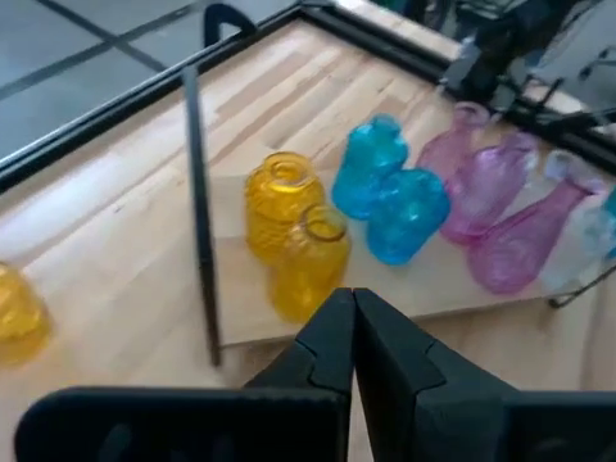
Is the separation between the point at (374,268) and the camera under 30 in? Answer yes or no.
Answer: yes
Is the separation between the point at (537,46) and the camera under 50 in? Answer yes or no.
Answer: yes
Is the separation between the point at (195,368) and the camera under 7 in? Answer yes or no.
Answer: no
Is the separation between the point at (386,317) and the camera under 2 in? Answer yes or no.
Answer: no
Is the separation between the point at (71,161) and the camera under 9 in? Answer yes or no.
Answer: no
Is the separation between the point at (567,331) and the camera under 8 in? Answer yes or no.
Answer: no
